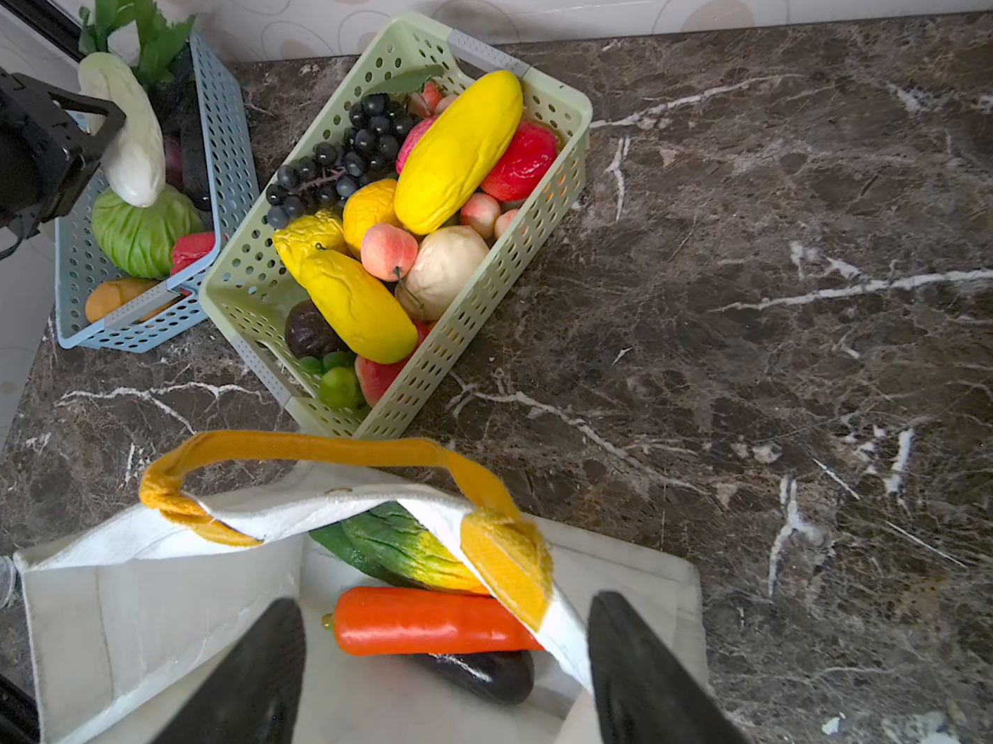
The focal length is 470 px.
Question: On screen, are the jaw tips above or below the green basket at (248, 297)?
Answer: In the shot, the jaw tips are below the green basket at (248, 297).

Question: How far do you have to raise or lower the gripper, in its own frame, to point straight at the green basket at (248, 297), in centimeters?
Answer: Shift 7.1 cm down.

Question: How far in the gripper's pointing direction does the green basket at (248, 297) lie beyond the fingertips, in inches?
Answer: About 14.1 in along the axis.

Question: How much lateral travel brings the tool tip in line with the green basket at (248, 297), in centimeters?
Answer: Should be 18.3 cm to the left.

